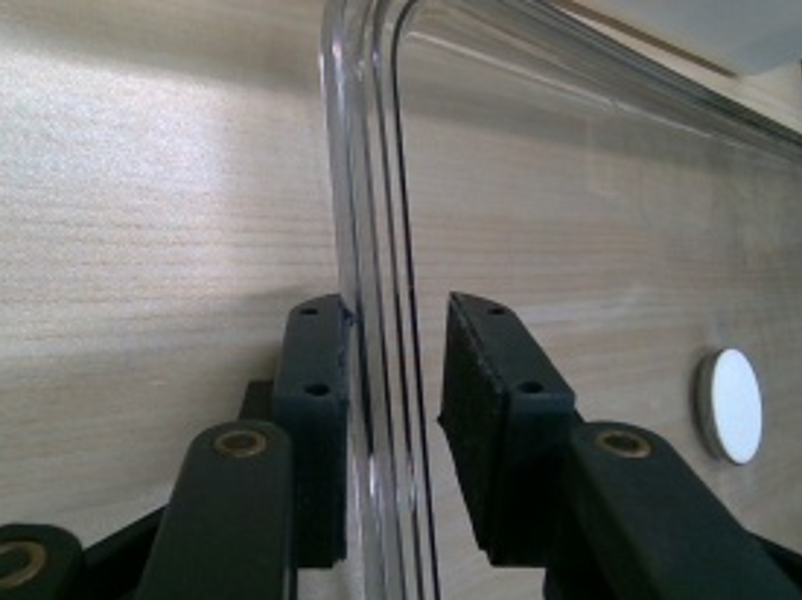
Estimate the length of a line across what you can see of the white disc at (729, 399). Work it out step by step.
True span ≈ 3.5 cm
Edge pixels: (723, 354), (738, 463)
Span in the image = √((738 - 723)² + (463 - 354)²) = 110 px
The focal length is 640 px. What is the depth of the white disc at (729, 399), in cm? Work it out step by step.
Distance from the camera = focal length · true span / span in the image = 640 · 3.5 / 110 = 20.4 cm
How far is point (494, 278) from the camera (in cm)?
14.6
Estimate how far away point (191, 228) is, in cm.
10.6
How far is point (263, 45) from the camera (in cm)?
11.8
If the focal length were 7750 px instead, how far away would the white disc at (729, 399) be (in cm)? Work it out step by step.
Distance from the camera = focal length · true span / span in the image = 7750 · 3.5 / 110 = 246.6 cm
